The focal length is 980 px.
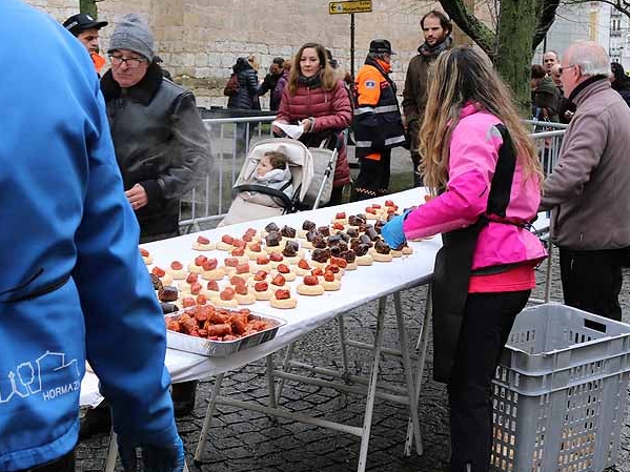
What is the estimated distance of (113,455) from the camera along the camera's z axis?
3.12 m

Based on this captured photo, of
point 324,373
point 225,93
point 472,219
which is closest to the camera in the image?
point 472,219

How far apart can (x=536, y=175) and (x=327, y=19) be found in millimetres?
25076

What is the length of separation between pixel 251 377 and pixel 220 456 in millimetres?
1220

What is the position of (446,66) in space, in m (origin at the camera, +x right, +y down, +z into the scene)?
(0.53, -0.68, 3.93)

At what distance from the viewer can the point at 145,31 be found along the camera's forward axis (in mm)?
4911

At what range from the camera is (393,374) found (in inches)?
236

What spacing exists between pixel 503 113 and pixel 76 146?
8.59 ft

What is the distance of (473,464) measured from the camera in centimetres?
387

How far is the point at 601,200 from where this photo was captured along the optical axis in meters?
5.09

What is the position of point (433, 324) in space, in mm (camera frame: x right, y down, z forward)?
(461, 342, 3877)

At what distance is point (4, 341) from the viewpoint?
4.77 feet

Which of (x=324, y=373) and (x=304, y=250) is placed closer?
(x=304, y=250)

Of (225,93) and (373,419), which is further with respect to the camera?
(225,93)

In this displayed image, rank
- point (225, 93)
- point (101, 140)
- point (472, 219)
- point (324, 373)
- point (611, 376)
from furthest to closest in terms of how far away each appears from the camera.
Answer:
point (225, 93) → point (324, 373) → point (611, 376) → point (472, 219) → point (101, 140)

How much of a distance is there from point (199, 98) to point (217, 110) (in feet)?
25.2

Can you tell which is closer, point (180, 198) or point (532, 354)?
point (532, 354)

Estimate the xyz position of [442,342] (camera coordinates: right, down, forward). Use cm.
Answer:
(49, 41, 386)

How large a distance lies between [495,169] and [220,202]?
4.71 m

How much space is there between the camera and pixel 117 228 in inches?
65.9

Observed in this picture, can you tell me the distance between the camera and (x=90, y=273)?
167 centimetres

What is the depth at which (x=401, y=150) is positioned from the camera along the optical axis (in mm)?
17818

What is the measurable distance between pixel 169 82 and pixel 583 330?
2489mm
